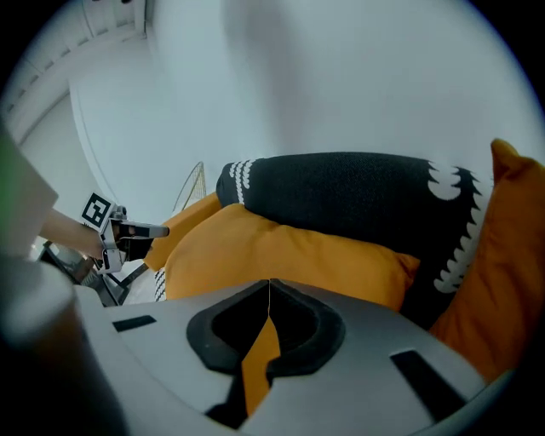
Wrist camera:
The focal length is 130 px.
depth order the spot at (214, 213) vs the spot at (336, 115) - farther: the spot at (214, 213)
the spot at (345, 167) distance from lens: 0.194 meters
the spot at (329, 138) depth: 0.217 meters
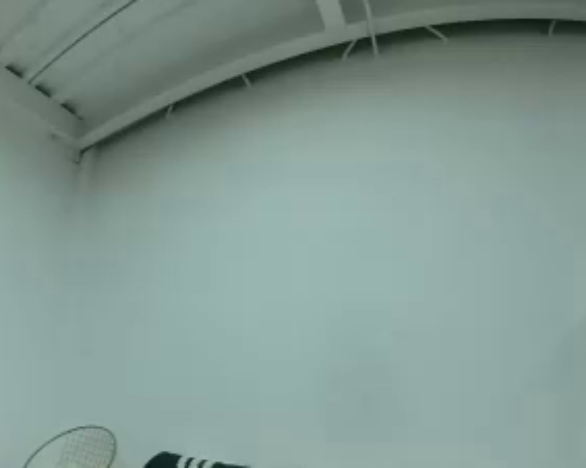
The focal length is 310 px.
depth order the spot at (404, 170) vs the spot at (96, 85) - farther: the spot at (96, 85)
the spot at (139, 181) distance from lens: 1.923 meters
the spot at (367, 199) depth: 1.425 meters
